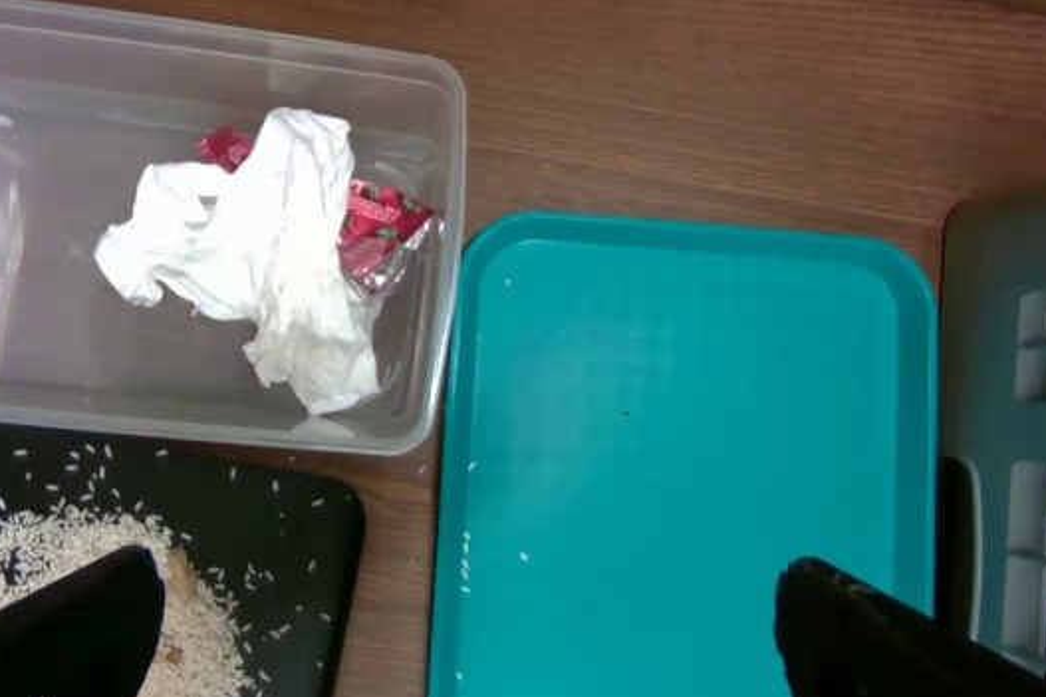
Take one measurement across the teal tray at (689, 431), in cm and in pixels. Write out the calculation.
True size ~ 30.4 cm
Opposite edges: (444, 459), (933, 487)
Size in pixels = sqrt((933 - 444)**2 + (487 - 459)**2) = 490 px
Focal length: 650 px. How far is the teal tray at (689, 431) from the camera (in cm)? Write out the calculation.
Depth = focal length * true size / size in pixels = 650 * 30.4 / 490 = 40.3 cm
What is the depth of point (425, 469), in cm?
38.8
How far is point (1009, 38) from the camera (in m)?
0.44
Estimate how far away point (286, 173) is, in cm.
33.7
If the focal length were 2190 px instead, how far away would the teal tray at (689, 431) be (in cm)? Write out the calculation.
Depth = focal length * true size / size in pixels = 2190 * 30.4 / 490 = 135.9 cm
